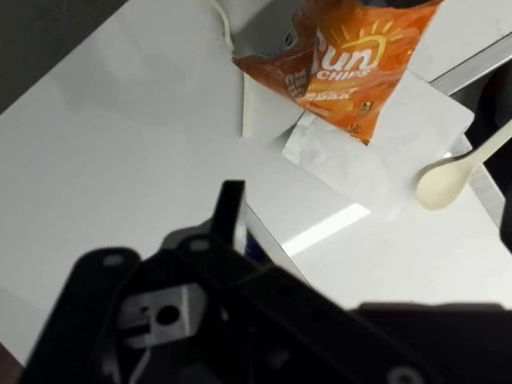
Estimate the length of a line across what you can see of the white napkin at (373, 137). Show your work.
Physical span ~ 12.1 cm
Opposite edges: (339, 191), (414, 76)
Span in pixels = sqrt((414 - 339)**2 + (191 - 76)**2) = 137 px
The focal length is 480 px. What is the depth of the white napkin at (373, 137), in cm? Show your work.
Depth = focal length * physical span / span in pixels = 480 * 12.1 / 137 = 42.4 cm
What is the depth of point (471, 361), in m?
0.083
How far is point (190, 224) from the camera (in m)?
0.479
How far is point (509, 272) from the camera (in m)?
0.436
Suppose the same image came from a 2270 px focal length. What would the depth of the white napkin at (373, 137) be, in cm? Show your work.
Depth = focal length * physical span / span in pixels = 2270 * 12.1 / 137 = 200.5 cm
